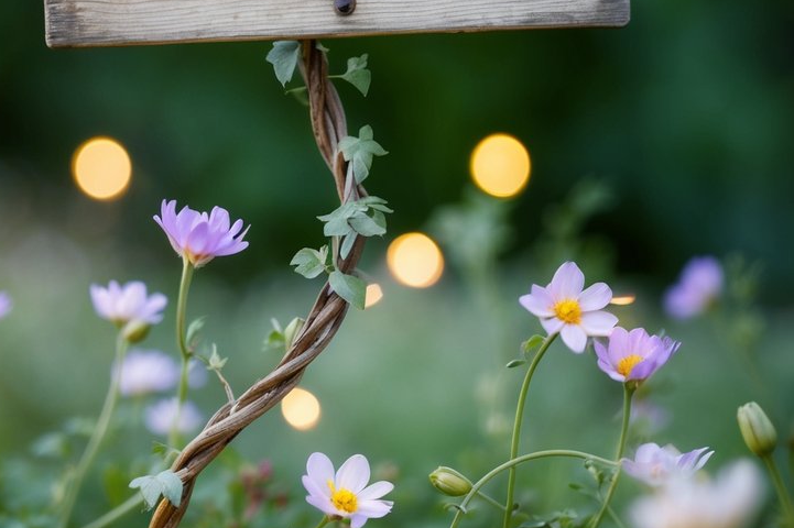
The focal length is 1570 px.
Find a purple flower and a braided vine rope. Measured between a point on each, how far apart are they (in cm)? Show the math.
Purple flower: at (570, 307), depth ≈ 84.5 cm
Braided vine rope: at (258, 394), depth ≈ 81.9 cm
Difference across the image ≈ 17.3 cm
Depth difference = 84.5 - 81.9 = 2.6 cm
Distance = √(difference across the image² + depth difference²) = √(17.3² + 2.6²) = 17.5 cm
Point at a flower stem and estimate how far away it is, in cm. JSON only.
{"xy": [514, 449], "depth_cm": 84.6}
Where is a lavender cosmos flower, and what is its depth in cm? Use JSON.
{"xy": [700, 508], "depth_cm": 63.0}
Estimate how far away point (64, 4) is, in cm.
85.1
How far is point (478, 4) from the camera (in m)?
0.87
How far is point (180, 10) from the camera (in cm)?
85.3
